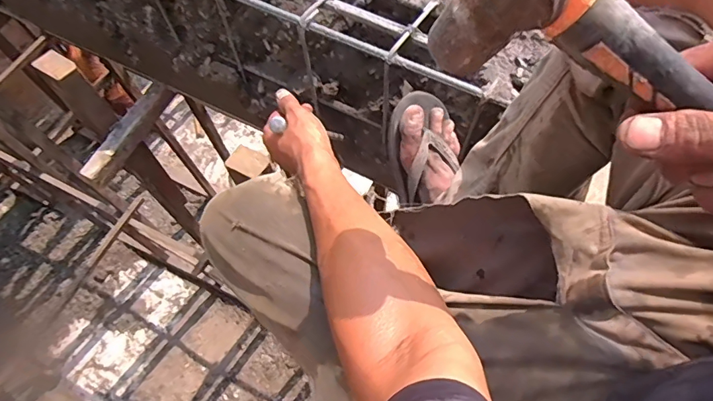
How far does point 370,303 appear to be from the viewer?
1.096 ft

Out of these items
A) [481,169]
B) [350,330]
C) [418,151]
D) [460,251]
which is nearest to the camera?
[350,330]

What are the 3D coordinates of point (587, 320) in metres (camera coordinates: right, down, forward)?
(0.180, 0.094, 0.360)

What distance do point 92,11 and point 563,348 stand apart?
105.7cm

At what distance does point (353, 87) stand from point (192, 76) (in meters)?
0.370

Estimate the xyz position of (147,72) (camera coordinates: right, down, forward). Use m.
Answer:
(-0.484, -0.296, 1.063)

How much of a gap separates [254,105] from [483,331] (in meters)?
0.746

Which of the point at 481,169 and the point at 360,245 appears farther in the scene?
the point at 481,169

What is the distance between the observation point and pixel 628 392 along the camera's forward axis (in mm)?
320

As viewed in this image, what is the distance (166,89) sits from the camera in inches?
42.41

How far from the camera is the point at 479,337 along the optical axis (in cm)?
37.3

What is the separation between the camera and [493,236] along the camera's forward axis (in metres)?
0.435

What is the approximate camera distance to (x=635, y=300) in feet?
1.134

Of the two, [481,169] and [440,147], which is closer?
[481,169]

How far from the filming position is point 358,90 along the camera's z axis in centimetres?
84.7

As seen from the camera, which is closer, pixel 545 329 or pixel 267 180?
pixel 545 329

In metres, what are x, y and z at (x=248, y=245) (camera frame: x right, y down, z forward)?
(-0.101, 0.042, 0.431)

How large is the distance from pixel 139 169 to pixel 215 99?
1.227 feet

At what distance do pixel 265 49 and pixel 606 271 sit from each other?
0.721 meters

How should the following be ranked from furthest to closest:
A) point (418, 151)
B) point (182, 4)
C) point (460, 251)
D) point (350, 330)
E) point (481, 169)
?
point (182, 4) → point (418, 151) → point (481, 169) → point (460, 251) → point (350, 330)

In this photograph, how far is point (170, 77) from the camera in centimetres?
103.2

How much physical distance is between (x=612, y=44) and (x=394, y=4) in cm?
59.7

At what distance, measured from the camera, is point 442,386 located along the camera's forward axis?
0.251 metres
